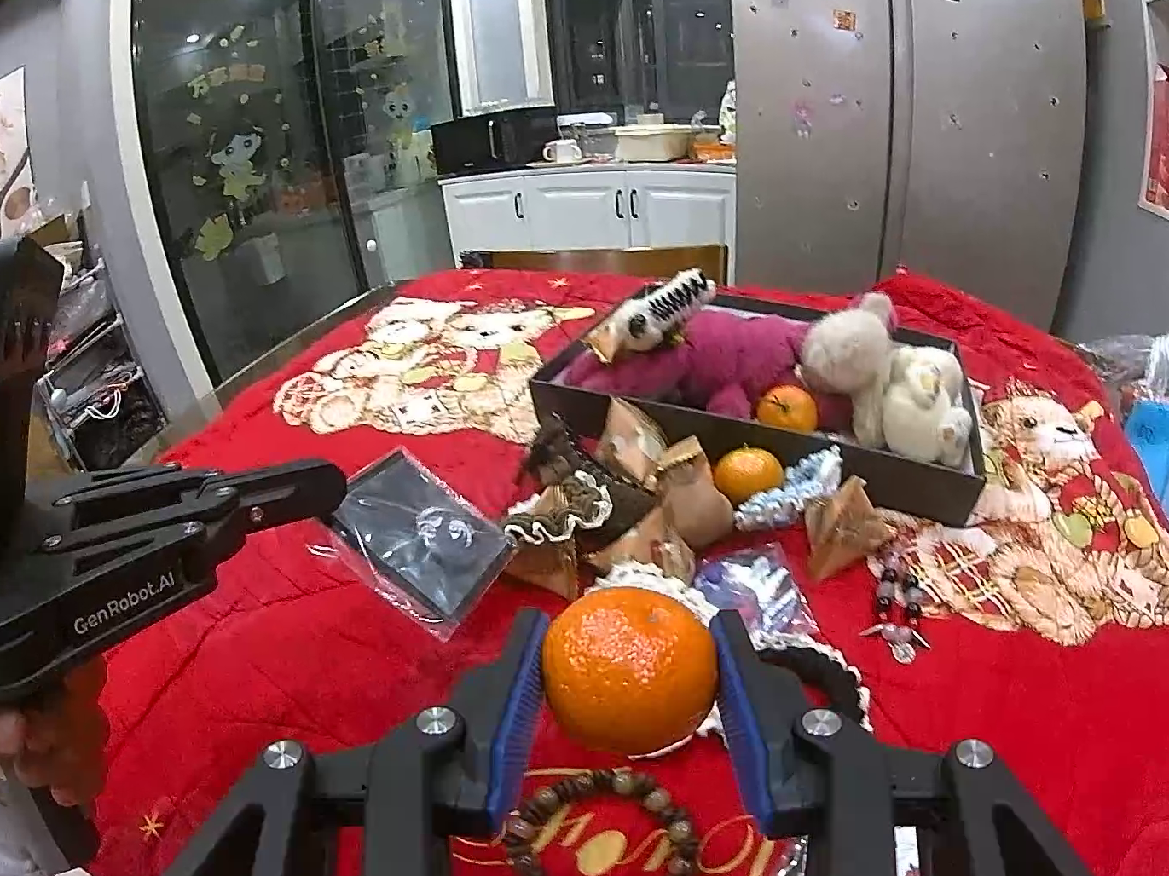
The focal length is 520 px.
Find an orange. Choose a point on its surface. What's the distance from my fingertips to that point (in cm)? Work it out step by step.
Where the fingertips would meet: pixel (630, 625), depth ~ 12.9 cm
Orange: pixel (787, 407), depth ~ 31.9 cm
Forward = object depth - fingertip depth = 31.9 - 12.9 = 19.0 cm
Right of the fingertips ~ 10.1 cm
Down from the fingertips ~ -8.3 cm
Total distance = sqrt(forward**2 + right**2 + down**2) = sqrt(19.0**2 + 10.1**2 + (-8.3)**2) = 23.1 cm
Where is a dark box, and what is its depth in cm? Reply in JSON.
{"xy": [723, 448], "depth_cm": 32.3}
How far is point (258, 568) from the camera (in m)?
0.283
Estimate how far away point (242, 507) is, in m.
0.128
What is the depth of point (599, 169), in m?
1.649
